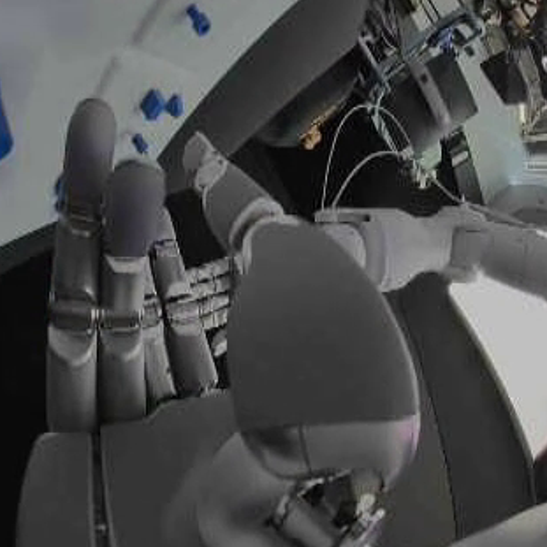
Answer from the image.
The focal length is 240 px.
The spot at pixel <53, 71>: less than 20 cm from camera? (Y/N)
Y

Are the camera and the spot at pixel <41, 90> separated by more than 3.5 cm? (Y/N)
Y

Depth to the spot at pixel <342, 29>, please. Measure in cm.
Approximately 37.0 cm.

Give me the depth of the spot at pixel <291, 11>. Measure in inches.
Somewhere near 8.9 in.

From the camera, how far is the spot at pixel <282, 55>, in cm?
Its depth is about 32.8 cm.

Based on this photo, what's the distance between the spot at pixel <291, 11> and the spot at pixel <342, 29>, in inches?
About 8.9 in, straight-line.

